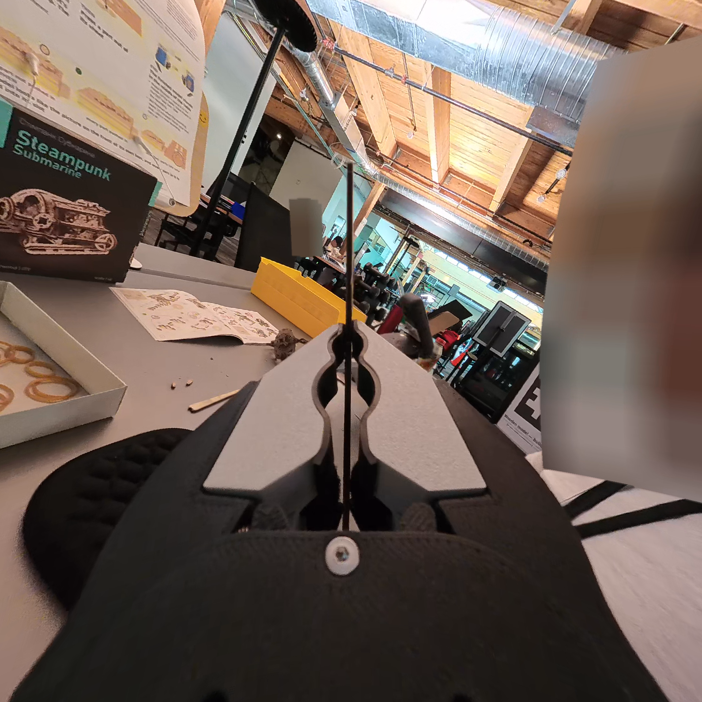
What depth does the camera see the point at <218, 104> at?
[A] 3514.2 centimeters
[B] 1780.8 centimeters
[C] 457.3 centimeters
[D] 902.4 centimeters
C
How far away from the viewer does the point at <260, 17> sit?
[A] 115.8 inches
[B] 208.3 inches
A
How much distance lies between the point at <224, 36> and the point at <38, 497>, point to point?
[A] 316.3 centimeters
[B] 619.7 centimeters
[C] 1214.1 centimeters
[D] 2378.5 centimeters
B
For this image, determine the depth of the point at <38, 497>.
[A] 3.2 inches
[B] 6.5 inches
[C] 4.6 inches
B
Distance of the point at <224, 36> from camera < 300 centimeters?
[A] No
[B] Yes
A
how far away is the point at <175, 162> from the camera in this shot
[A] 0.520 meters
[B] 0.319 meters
A
